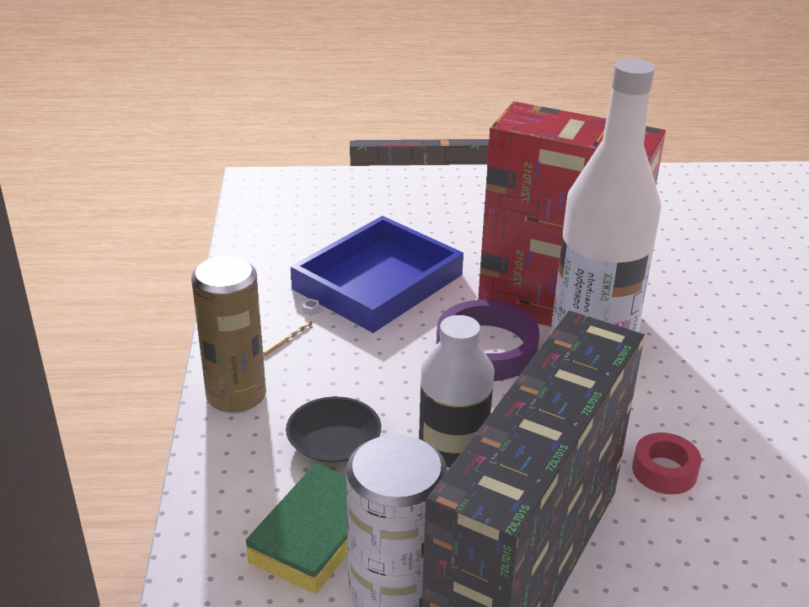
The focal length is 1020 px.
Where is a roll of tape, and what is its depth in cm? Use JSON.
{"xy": [661, 474], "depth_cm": 80.8}
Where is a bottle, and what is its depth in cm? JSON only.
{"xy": [612, 213], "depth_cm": 79.9}
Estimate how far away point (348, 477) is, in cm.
66.0
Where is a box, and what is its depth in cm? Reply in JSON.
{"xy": [534, 474], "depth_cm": 60.7}
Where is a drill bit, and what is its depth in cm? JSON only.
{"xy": [286, 339], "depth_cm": 97.1}
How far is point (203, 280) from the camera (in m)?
0.818
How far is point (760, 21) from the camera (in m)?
4.208
